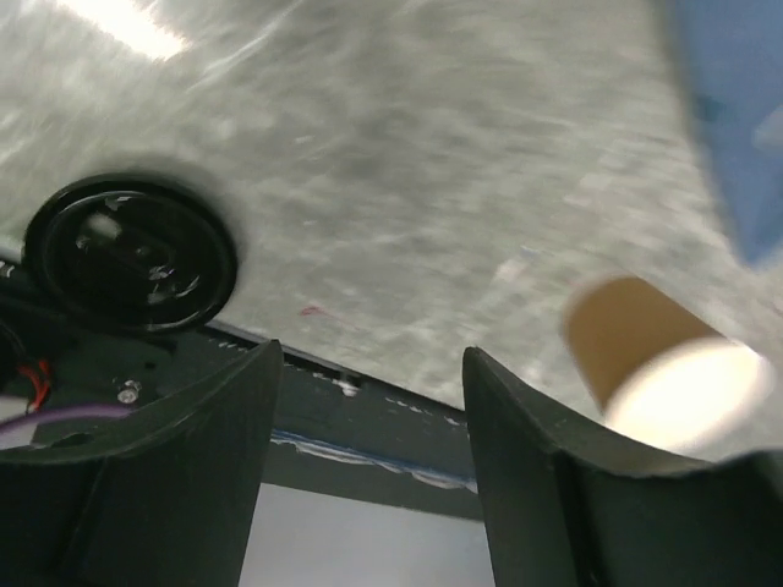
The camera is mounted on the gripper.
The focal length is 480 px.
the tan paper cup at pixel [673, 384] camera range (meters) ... 0.27
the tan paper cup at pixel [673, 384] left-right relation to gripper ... right
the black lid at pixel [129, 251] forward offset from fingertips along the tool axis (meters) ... 0.08
